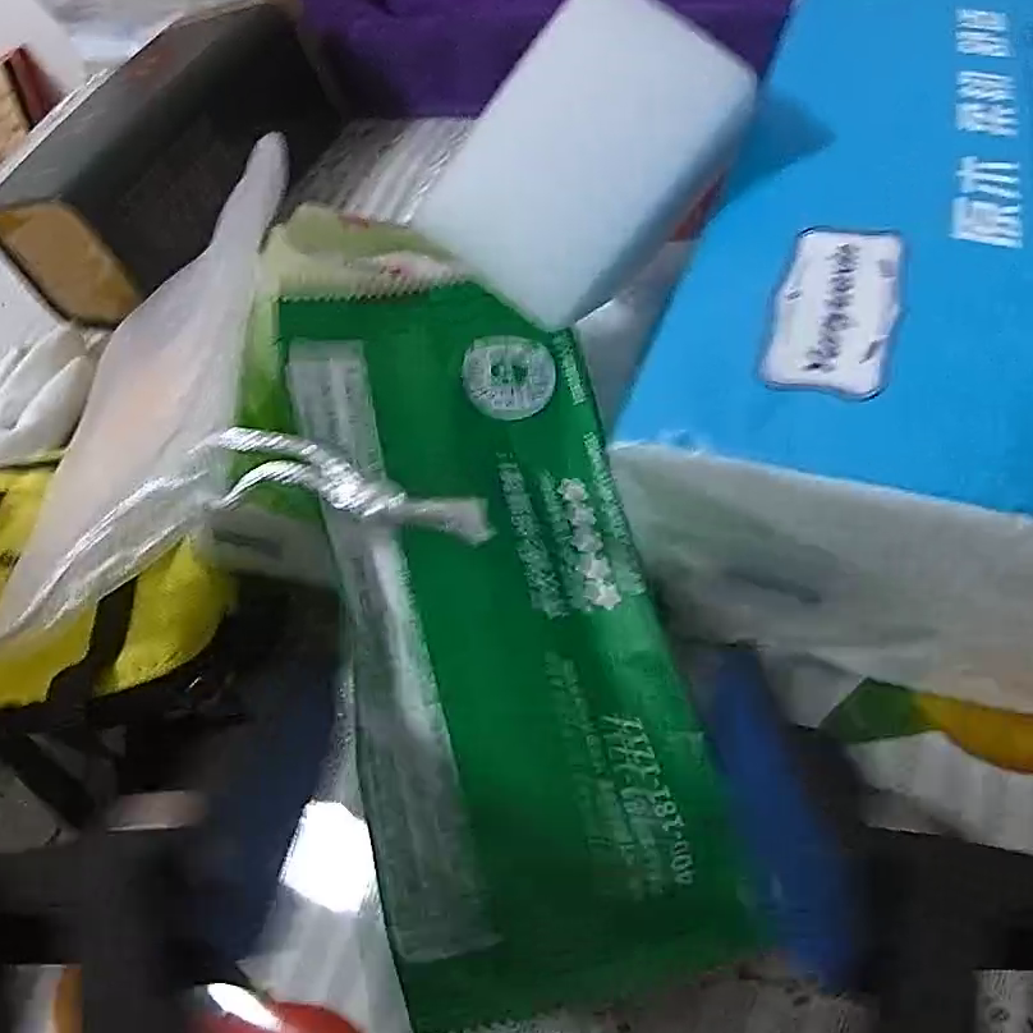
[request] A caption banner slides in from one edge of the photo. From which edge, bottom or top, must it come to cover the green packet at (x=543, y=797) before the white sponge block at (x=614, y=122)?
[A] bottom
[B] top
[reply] A
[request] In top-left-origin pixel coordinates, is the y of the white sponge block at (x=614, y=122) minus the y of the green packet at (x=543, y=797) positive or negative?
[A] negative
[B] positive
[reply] A
